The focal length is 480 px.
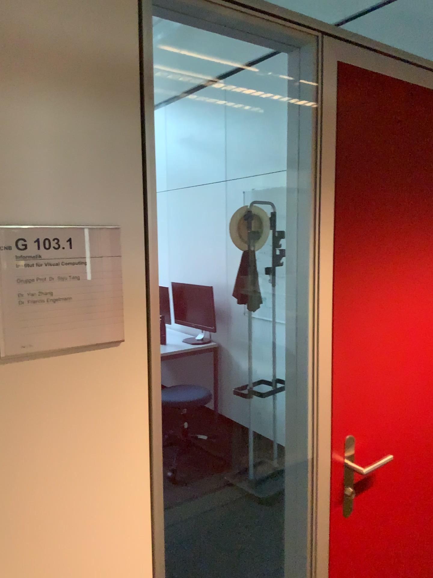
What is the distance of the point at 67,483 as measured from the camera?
0.86 meters

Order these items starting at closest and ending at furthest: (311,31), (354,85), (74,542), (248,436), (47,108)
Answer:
(47,108)
(74,542)
(311,31)
(354,85)
(248,436)

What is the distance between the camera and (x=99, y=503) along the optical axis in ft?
2.94

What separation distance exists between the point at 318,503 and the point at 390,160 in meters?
0.95

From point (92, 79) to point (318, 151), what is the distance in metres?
0.57

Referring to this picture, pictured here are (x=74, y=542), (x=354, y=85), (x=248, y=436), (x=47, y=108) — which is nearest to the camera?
(x=47, y=108)

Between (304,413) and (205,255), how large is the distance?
3294 mm

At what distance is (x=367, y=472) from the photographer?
136cm

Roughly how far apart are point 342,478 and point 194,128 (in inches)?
150

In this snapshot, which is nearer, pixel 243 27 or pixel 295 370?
pixel 243 27

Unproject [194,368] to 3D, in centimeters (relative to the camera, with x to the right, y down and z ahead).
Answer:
(-20, 78, 438)

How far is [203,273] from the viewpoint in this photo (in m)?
4.51

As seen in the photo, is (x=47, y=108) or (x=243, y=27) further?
(x=243, y=27)

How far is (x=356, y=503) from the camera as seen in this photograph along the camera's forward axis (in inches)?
53.2

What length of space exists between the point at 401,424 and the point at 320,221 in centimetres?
70

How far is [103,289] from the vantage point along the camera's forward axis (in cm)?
86

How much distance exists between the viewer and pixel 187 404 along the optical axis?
3.42 meters

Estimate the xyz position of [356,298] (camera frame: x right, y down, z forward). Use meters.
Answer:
(0.38, 0.04, 1.28)

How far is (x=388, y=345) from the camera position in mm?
1386

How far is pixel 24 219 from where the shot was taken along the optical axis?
780 mm

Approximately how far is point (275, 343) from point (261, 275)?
821 mm

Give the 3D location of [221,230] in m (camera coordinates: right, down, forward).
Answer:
(0.05, -0.46, 4.25)
